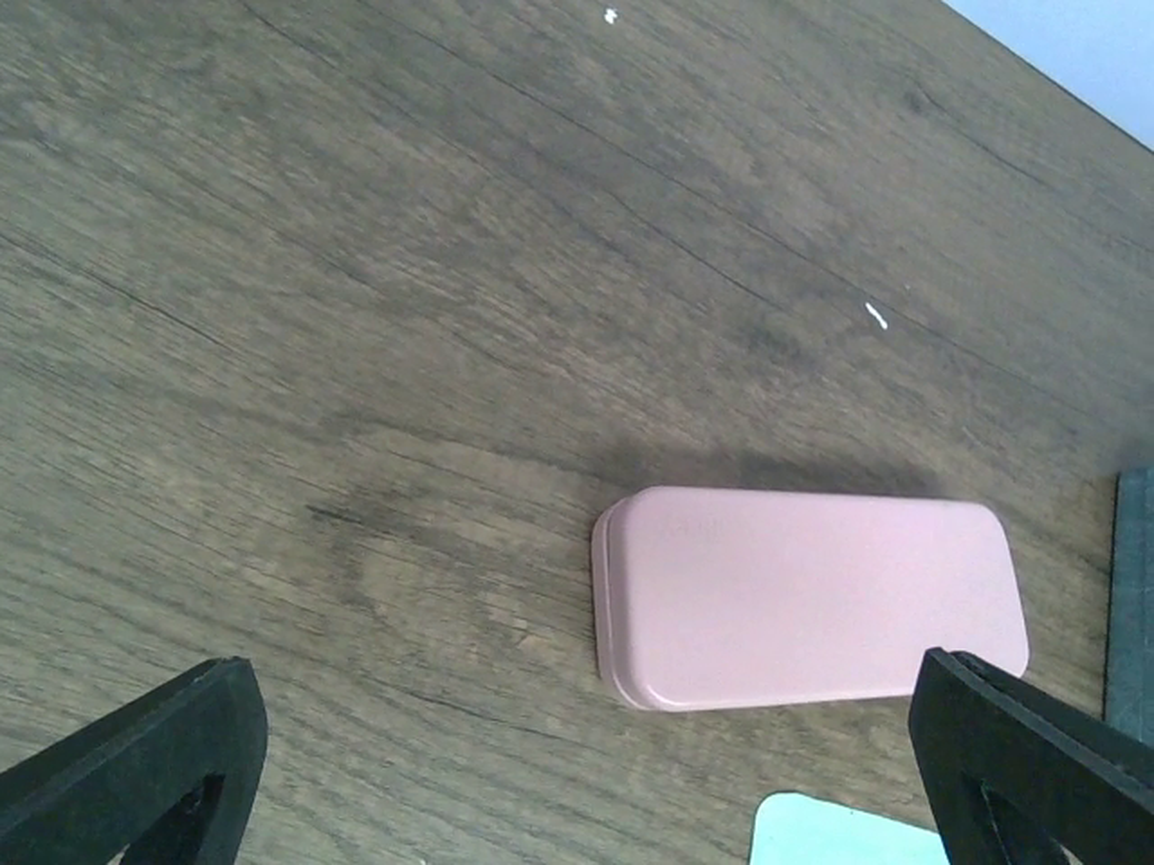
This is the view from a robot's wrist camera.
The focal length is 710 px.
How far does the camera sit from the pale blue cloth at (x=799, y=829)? 24.2 cm
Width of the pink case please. 6.7 cm
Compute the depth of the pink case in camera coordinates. 22.4 cm
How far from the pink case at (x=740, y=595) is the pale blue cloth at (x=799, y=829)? 9.1 cm
